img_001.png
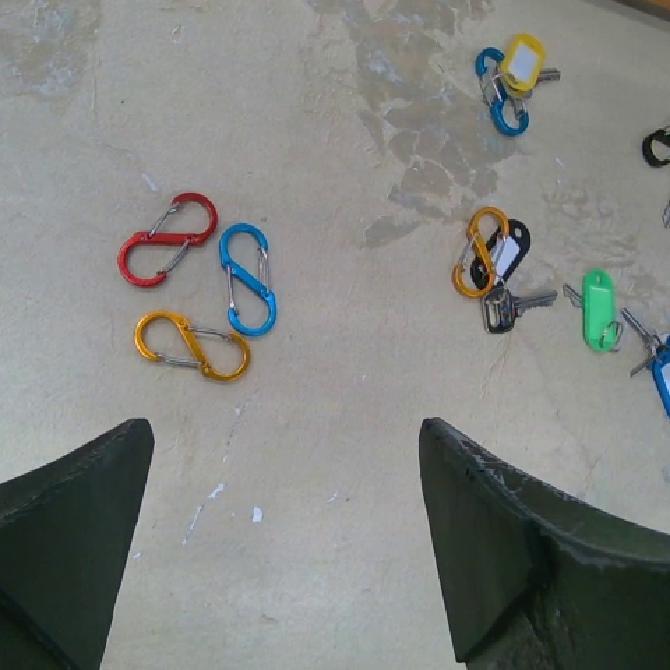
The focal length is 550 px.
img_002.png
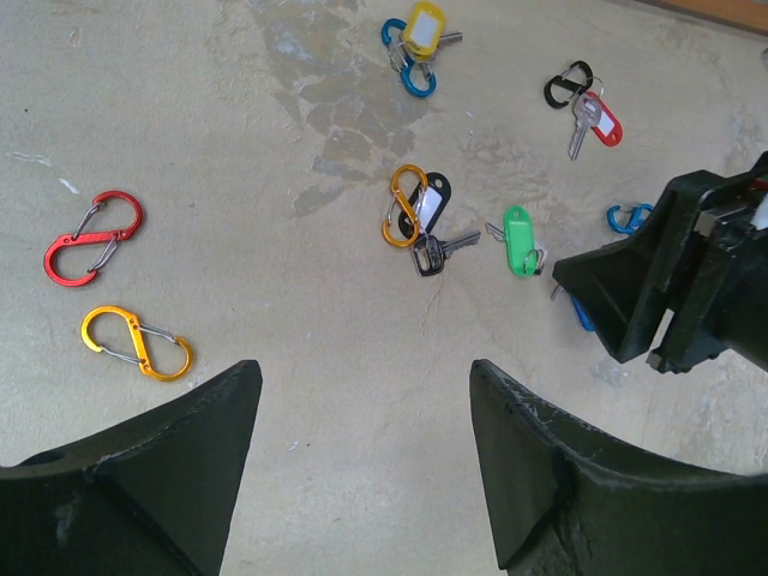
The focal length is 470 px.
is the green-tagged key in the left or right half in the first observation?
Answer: Right.
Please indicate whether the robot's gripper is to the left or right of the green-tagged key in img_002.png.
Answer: Left.
